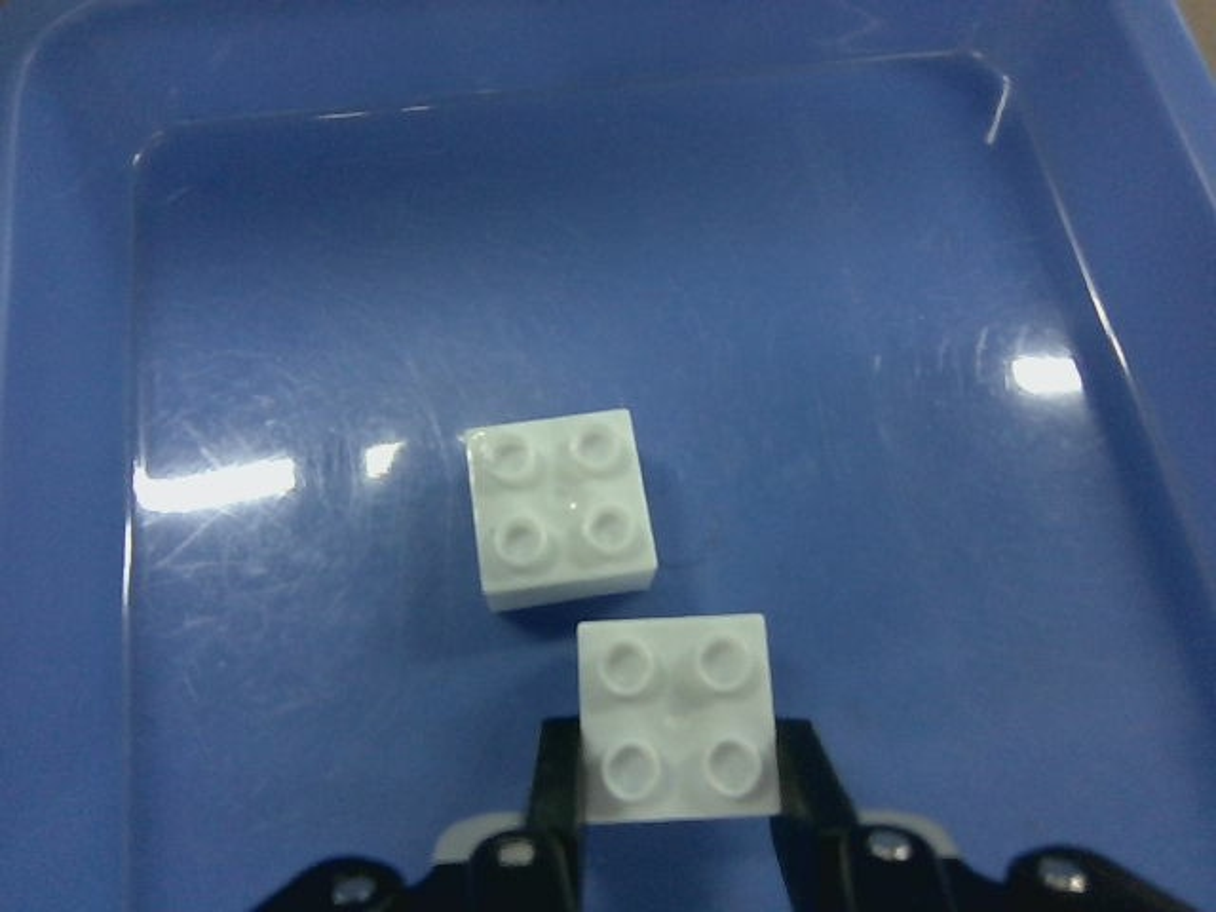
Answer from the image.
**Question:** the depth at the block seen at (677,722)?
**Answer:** I'd estimate 14.1 centimeters.

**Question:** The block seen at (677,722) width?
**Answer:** Roughly 3.1 centimeters.

